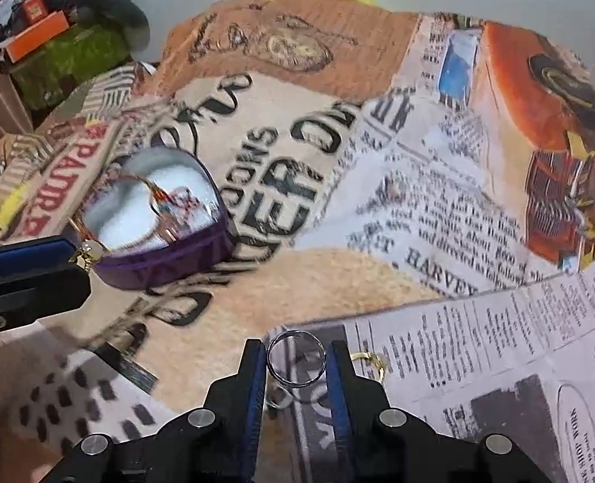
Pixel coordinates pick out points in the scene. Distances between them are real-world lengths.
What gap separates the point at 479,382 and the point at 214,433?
0.138 meters

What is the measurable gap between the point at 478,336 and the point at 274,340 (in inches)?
4.30

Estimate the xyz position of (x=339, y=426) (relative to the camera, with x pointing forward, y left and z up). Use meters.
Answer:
(0.082, -0.011, -0.048)

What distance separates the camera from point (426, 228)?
0.633 ft

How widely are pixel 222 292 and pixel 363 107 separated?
0.690ft

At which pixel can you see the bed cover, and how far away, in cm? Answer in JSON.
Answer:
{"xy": [500, 232], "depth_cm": 20.5}

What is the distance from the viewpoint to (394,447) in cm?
6.8

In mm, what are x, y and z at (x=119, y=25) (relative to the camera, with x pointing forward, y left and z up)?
(1274, 834, 1052)

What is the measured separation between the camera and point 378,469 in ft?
0.206

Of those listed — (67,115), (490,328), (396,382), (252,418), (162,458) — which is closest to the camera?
(162,458)

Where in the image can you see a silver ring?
[297, 362]

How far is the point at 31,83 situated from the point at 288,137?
166.7 cm

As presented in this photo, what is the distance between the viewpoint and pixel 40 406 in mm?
117

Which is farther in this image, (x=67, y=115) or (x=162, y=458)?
(x=67, y=115)

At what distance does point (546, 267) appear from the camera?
19.7 cm

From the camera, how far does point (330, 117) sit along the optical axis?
0.897 ft

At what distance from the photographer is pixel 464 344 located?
16.1cm

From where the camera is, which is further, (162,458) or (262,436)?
(262,436)

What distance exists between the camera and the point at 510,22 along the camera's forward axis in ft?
2.914
